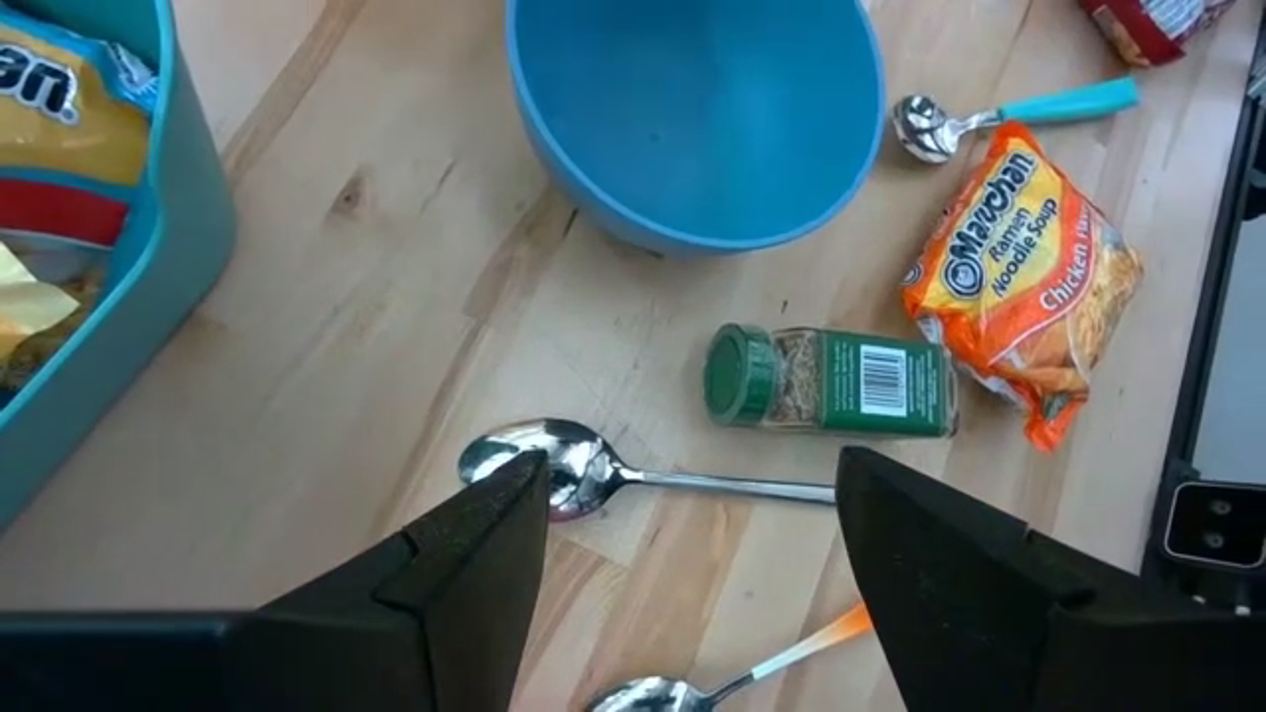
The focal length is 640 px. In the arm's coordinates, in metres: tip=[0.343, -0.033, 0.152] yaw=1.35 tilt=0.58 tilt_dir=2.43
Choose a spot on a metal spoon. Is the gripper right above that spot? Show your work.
Metal spoon: pixel (590, 473)
Going straight down, the gripper lands at: (546, 466)
Error right in the image ≈ 0.017 m
Error up in the image ≈ -0.002 m
Image right, in the arm's axes = (cos(yaw), sin(yaw)) = (cos(1.35), sin(1.35)) = (0.219, 0.976)
Image up, in the arm's axes = (-sin(yaw), cos(yaw)) = (-0.976, 0.219)
Move = error right × image right + error up × image up = 0.017 × (0.219, 0.976) + (-0.002) × (-0.976, 0.219) = (0.006, 0.016) m
Goal = tip + move = (0.343, -0.033) + (0.006, 0.016) = (0.349, -0.017) m
Distance to move = √(0.006² + 0.016²) = 0.017 m
Lined up (within 0.02 m)? 0.017 < 0.02, so yes
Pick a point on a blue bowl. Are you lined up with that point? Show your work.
Blue bowl: pixel (701, 101)
Going straight down, the gripper lands at: (546, 466)
Error right in the image ≈ 0.066 m
Error up in the image ≈ 0.170 m
Image right, in the arm's axes = (cos(yaw), sin(yaw)) = (cos(1.35), sin(1.35)) = (0.219, 0.976)
Image up, in the arm's axes = (-sin(yaw), cos(yaw)) = (-0.976, 0.219)
Move = error right × image right + error up × image up = 0.066 × (0.219, 0.976) + 0.170 × (-0.976, 0.219) = (-0.151, 0.102) m
Goal = tip + move = (0.343, -0.033) + (-0.151, 0.102) = (0.192, 0.069) m
Distance to move = √((-0.151)² + 0.102²) = 0.182 m
Lined up (within 0.02 m)? 0.182 ≥ 0.02, so no
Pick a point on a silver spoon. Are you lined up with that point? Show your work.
Silver spoon: pixel (930, 131)
Going straight down, the gripper lands at: (546, 466)
Error right in the image ≈ 0.196 m
Error up in the image ≈ 0.173 m
Image right, in the arm's axes = (cos(yaw), sin(yaw)) = (cos(1.35), sin(1.35)) = (0.219, 0.976)
Image up, in the arm's axes = (-sin(yaw), cos(yaw)) = (-0.976, 0.219)
Move = error right × image right + error up × image up = 0.196 × (0.219, 0.976) + 0.173 × (-0.976, 0.219) = (-0.126, 0.229) m
Goal = tip + move = (0.343, -0.033) + (-0.126, 0.229) = (0.217, 0.196) m
Distance to move = √((-0.126)² + 0.229²) = 0.261 m
Lined up (within 0.02 m)? 0.261 ≥ 0.02, so no
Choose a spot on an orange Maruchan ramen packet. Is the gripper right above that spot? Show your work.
Orange Maruchan ramen packet: pixel (1021, 279)
Going straight down, the gripper lands at: (546, 466)
Error right in the image ≈ 0.221 m
Error up in the image ≈ 0.089 m
Image right, in the arm's axes = (cos(yaw), sin(yaw)) = (cos(1.35), sin(1.35)) = (0.219, 0.976)
Image up, in the arm's axes = (-sin(yaw), cos(yaw)) = (-0.976, 0.219)
Move = error right × image right + error up × image up = 0.221 × (0.219, 0.976) + 0.089 × (-0.976, 0.219) = (-0.038, 0.235) m
Goal = tip + move = (0.343, -0.033) + (-0.038, 0.235) = (0.305, 0.202) m
Distance to move = √((-0.038)² + 0.235²) = 0.238 m
Lined up (within 0.02 m)? 0.238 ≥ 0.02, so no
